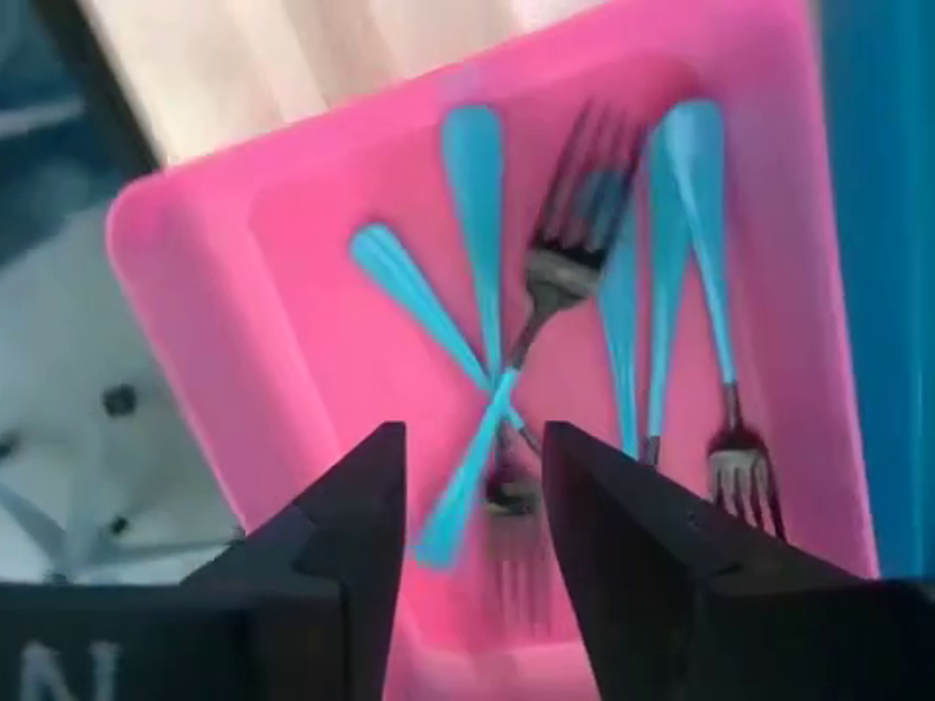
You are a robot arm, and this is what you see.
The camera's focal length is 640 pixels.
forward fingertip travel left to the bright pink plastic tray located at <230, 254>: 14.7 centimeters
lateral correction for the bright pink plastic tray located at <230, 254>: left
